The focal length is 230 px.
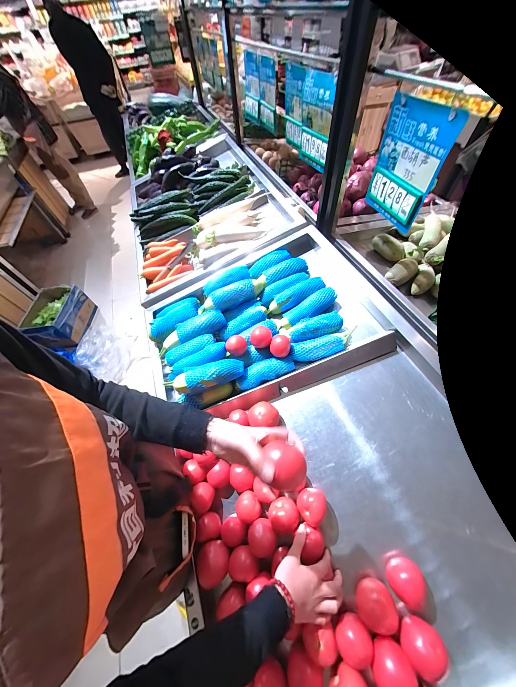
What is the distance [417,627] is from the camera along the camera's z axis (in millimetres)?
395

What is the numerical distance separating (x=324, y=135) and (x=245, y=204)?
0.41 metres

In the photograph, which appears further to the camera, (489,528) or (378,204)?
(378,204)

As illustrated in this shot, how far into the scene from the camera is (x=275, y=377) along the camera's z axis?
67.7cm

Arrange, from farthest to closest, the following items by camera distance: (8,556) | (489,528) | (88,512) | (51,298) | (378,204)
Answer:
(51,298) → (378,204) → (489,528) → (88,512) → (8,556)

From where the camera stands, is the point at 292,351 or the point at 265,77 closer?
the point at 292,351

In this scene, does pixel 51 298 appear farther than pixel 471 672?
Yes

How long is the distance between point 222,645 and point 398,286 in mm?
984

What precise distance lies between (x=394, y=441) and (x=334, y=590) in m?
0.32

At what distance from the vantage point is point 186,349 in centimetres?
73.2

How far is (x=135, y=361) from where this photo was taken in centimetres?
180.1

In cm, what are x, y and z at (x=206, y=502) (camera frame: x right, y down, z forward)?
(-12.6, 38.8, 54.9)

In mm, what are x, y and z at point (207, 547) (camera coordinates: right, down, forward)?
(-115, 459, 506)

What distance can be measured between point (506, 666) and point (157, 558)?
60.8 centimetres

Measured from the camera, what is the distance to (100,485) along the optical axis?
22.1 centimetres

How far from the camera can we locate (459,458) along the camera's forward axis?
50.0cm

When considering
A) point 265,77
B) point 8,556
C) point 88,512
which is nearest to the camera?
point 8,556

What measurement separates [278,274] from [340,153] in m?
0.46

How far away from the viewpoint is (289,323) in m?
0.74

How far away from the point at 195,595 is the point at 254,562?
0.14m

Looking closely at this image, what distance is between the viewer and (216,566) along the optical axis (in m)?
0.48

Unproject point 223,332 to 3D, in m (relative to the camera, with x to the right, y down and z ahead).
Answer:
(-0.118, -0.038, 0.779)

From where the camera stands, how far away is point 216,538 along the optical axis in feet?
1.75
